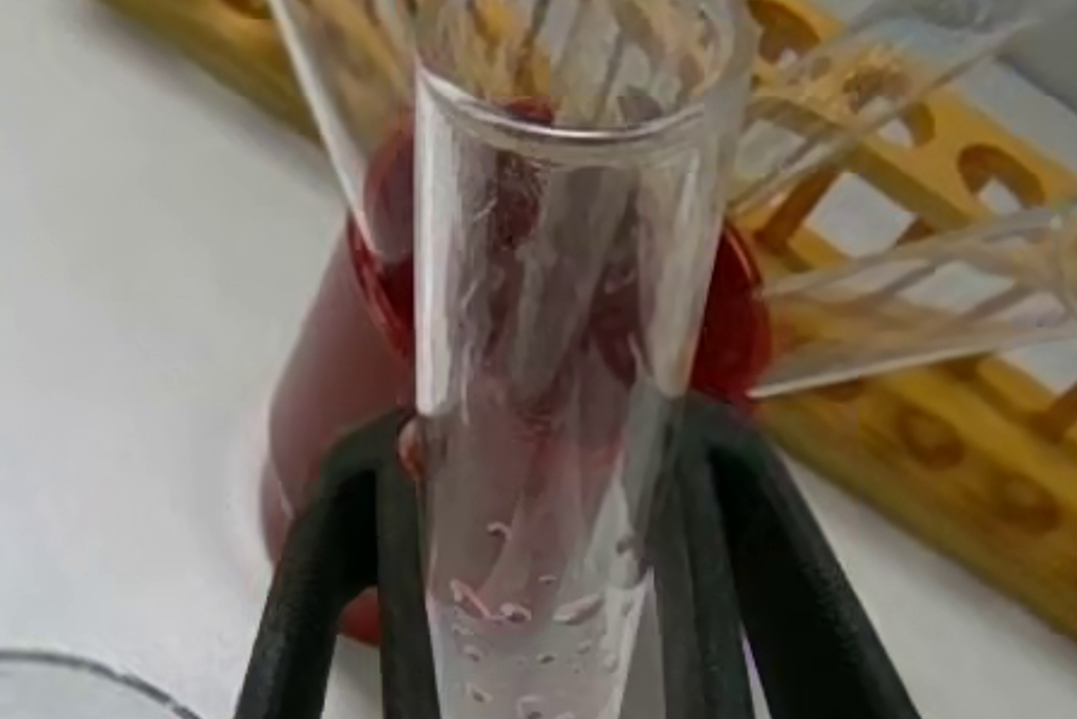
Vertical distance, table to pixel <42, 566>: 0.0 cm
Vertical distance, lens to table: 27.6 cm
